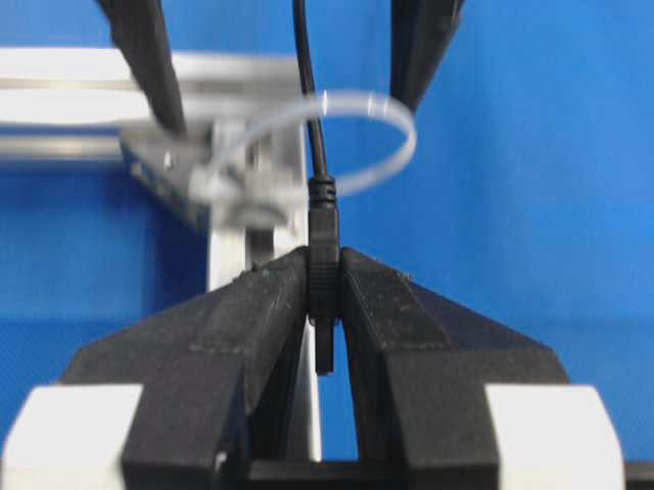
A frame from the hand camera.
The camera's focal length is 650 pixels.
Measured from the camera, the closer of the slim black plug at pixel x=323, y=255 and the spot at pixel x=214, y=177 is the slim black plug at pixel x=323, y=255.
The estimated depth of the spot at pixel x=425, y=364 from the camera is 74 millimeters.
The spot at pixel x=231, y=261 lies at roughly 186 millimeters from the camera.
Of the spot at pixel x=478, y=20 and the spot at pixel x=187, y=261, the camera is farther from the spot at pixel x=478, y=20.
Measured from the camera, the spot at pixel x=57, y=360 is 193 millimeters away.
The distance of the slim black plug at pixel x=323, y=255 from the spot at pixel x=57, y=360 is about 94 millimeters.
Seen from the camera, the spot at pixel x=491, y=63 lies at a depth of 272 millimeters.
